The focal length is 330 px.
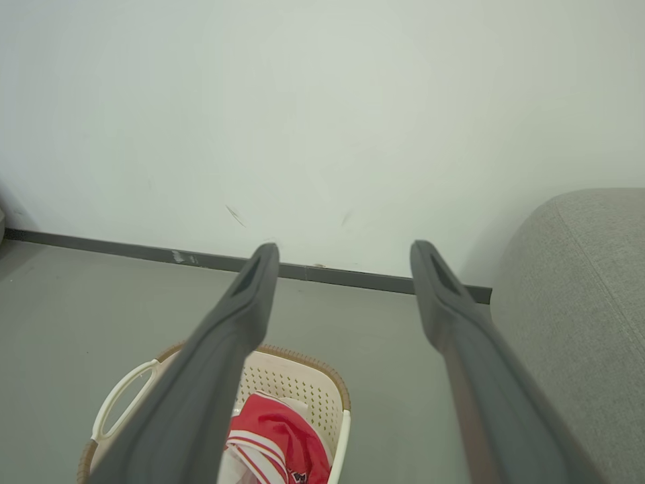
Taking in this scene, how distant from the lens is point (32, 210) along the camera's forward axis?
0.940 meters

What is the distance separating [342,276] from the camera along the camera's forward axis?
2.540 feet

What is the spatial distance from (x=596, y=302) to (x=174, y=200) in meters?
0.780

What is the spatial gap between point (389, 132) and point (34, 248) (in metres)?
1.114

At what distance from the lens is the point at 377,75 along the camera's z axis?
0.504 metres

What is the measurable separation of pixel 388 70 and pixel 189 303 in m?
0.642

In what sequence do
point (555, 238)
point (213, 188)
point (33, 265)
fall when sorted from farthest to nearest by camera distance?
point (33, 265) → point (213, 188) → point (555, 238)

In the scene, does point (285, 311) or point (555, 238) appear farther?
point (285, 311)

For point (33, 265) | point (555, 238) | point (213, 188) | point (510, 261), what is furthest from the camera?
point (33, 265)

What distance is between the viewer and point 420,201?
0.611 metres

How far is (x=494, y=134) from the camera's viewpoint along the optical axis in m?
0.509

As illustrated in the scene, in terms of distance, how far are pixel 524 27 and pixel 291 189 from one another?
17.77 inches

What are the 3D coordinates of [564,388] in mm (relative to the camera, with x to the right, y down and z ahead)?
(229, 138, 303)

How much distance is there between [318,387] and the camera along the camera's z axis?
46.8 centimetres

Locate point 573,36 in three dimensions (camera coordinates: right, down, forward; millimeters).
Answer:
(328, -268, 410)

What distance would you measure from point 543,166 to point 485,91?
15.6 centimetres

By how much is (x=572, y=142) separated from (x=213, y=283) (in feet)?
2.557

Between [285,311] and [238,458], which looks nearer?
[238,458]

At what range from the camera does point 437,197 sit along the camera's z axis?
0.598 metres

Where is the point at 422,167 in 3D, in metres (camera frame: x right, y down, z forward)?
(0.176, -0.130, 0.572)

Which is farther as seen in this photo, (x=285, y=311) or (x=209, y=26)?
(x=285, y=311)

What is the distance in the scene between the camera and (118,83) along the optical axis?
62.9 centimetres

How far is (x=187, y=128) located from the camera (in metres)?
0.648
